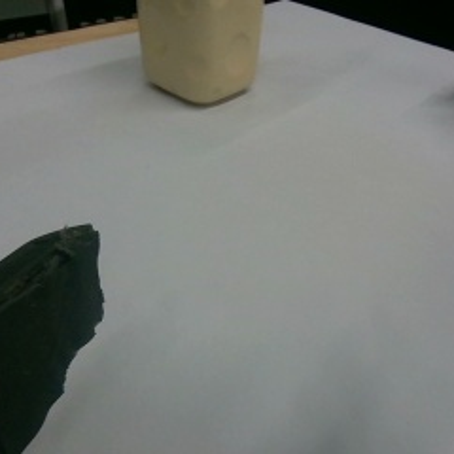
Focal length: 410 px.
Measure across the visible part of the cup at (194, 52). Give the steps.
Physical size ≈ 9.7 cm
Opposite edges: (142, 52), (258, 52)
Size in pixels = 258 - 142 = 116 px
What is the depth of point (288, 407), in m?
0.17
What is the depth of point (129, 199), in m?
0.25
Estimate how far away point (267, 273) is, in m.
0.22
